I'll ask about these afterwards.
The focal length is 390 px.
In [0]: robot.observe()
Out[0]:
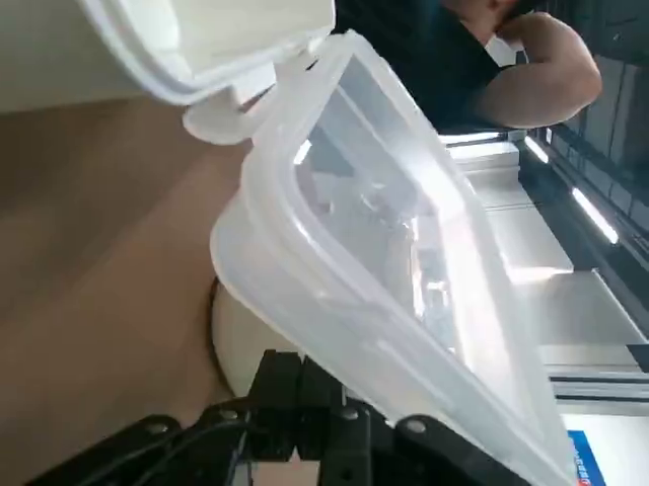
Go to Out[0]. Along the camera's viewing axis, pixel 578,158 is four hundred forty-eight centimetres out.
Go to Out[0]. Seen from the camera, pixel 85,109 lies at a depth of nineteen centimetres.
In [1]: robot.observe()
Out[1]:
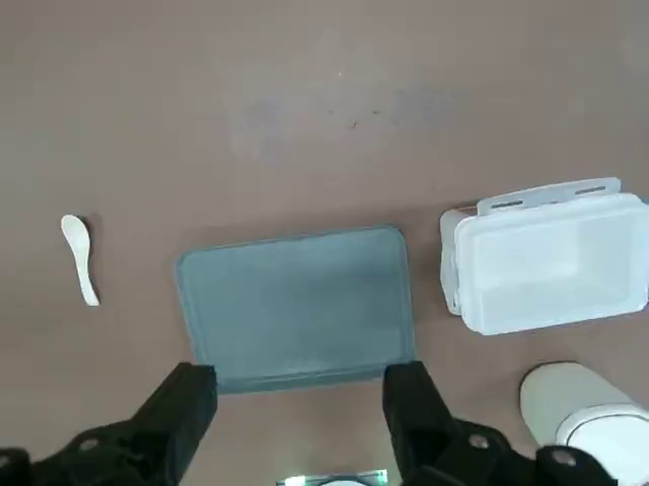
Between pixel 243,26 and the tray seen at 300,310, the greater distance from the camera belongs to the tray seen at 300,310.
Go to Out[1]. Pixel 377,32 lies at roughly fifty-two centimetres from the camera.
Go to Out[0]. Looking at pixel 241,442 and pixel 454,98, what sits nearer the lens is pixel 241,442.
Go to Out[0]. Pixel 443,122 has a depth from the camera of eighty-two centimetres.
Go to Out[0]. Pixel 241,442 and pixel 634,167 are four hundred seventy-six centimetres apart.
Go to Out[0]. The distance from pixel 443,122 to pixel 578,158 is four hundred fifty-eight centimetres.
